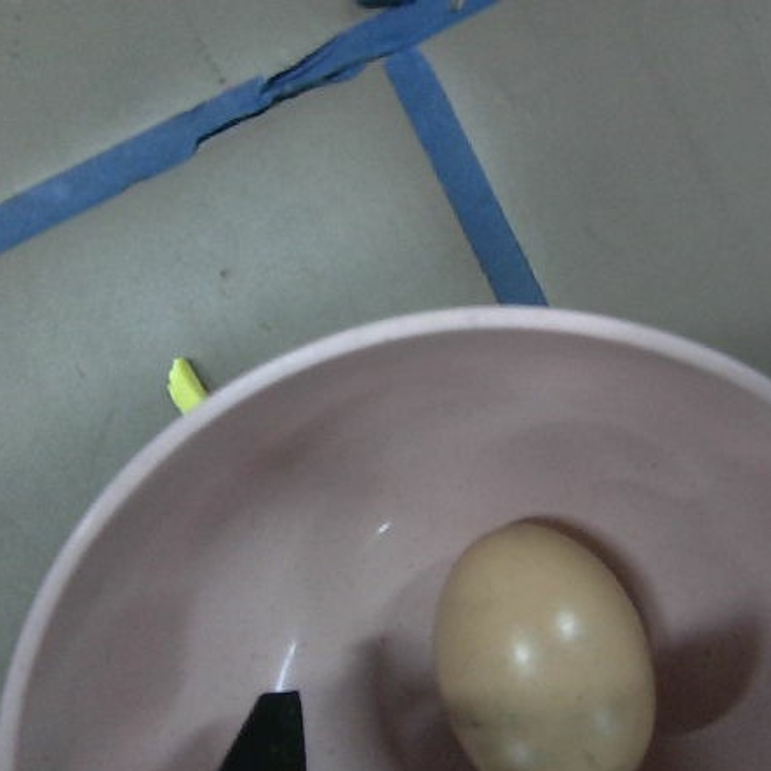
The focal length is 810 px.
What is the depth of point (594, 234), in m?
0.18
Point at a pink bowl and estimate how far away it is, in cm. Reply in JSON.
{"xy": [232, 522], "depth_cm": 15.5}
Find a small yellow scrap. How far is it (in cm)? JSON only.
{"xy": [181, 385], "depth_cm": 18.2}
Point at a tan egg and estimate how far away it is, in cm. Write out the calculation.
Pixel: (543, 667)
Opposite edges: (456, 739), (627, 597)
Size in pixels = sqrt((627 - 456)^2 + (739 - 597)^2) = 222 px
Actual size: about 4.5 cm
Distance = focal length * actual size / size in pixels = 810 * 4.5 / 222 = 16.4 cm
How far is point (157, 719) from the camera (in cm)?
15.2
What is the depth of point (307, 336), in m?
0.18
